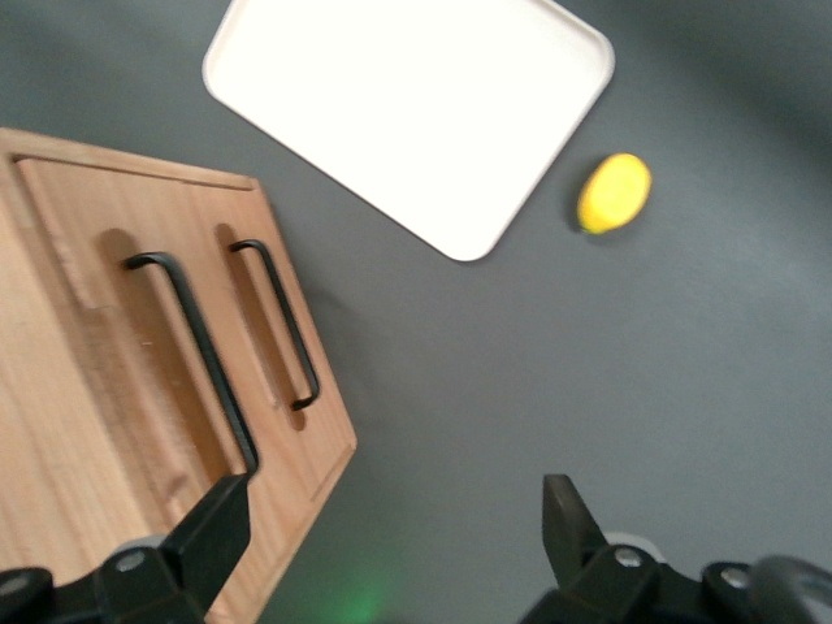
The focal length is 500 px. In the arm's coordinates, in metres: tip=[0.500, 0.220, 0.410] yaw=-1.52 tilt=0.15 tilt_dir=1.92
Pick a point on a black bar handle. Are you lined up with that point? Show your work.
Black bar handle: pixel (165, 260)
Going straight down, the gripper lands at: (467, 294)
Gap right in the image: about -0.174 m
Gap up in the image: about 0.061 m
Image right, in the arm's axes = (cos(yaw), sin(yaw)) = (cos(-1.52), sin(-1.52)) = (0.051, -0.999)
Image up, in the arm's axes = (-sin(yaw), cos(yaw)) = (0.999, 0.051)
Move = gap right * image right + gap up * image up = -0.174 * (0.051, -0.999) + 0.061 * (0.999, 0.051) = (0.052, 0.177) m
Goal = tip + move = (0.500, 0.220) + (0.052, 0.177) = (0.552, 0.397) m
Distance to move = sqrt(0.052^2 + 0.177^2) = 0.184 m
Lined up (within 0.02 m)? 0.184 >= 0.02, so no
